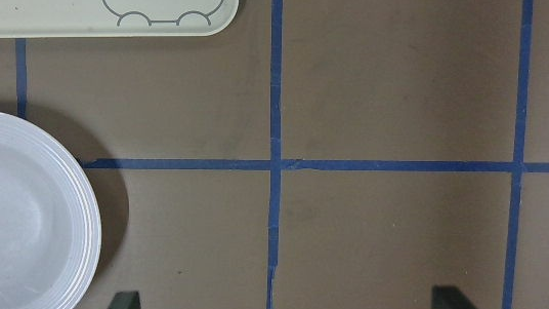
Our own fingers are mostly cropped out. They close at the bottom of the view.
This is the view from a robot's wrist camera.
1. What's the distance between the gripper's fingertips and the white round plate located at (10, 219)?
392mm
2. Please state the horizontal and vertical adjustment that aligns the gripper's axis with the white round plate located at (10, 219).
left by 245mm, down by 66mm
